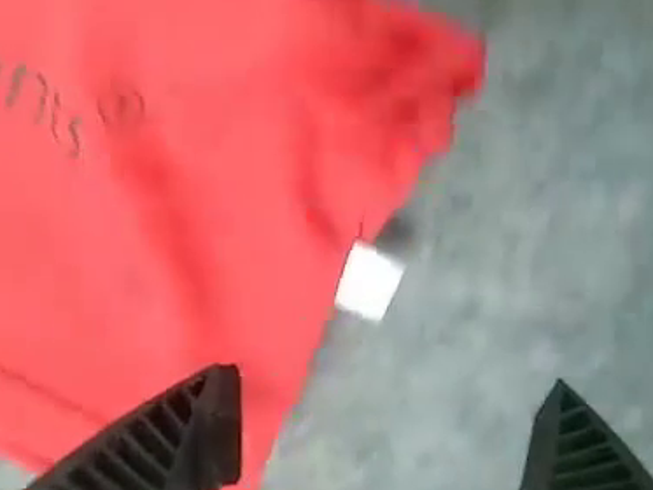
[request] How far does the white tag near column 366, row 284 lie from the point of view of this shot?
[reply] It's roughly 223 mm from the lens.
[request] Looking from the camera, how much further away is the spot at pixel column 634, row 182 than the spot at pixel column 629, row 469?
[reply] It's 110 mm deeper.
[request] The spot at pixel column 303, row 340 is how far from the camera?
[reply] About 225 mm.
